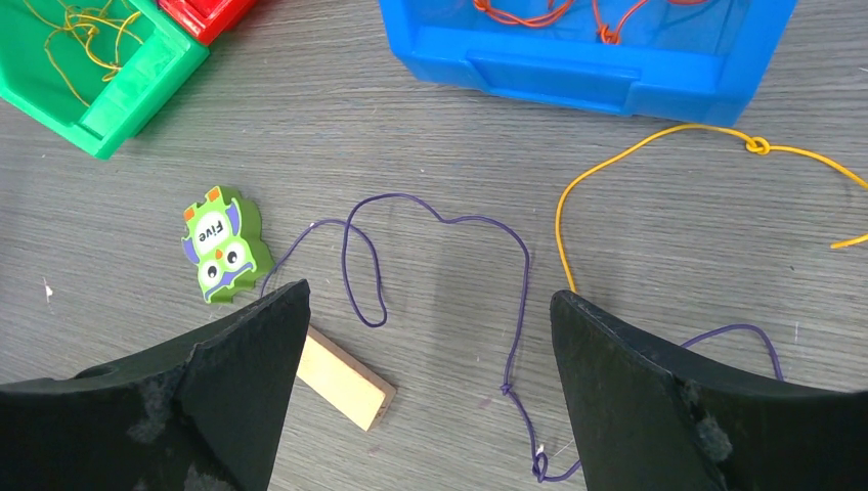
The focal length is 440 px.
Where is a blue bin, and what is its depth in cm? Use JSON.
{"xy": [682, 71], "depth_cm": 16.3}
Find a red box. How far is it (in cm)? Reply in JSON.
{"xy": [203, 19], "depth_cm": 29.0}
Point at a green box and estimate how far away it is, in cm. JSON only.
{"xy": [161, 61], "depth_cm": 29.9}
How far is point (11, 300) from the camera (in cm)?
39.8
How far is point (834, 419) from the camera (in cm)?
4.6
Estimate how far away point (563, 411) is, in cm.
21.7
